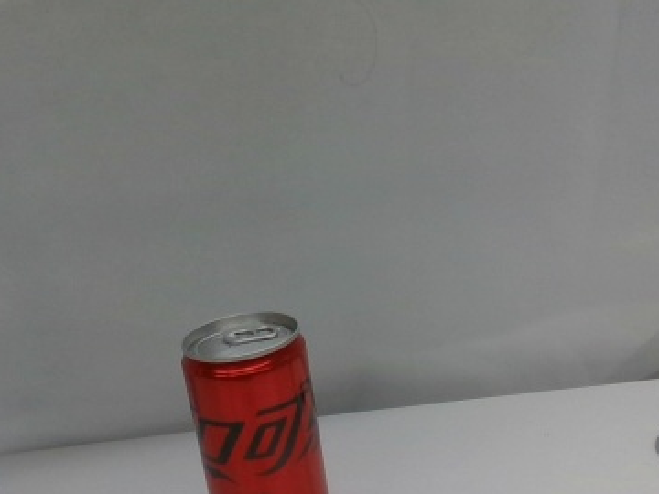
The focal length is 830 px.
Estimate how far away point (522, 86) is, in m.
0.564
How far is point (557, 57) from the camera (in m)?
0.560
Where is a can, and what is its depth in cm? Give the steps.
Position in the image: (264, 467)
Opposite edges: (205, 481), (322, 462)
Size in pixels = √((322 - 205)² + (481 - 462)²) = 119 px
Actual size ≈ 5.4 cm
Distance = focal length · actual size / size in pixels = 830 · 5.4 / 119 = 37.7 cm
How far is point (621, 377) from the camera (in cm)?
64.1
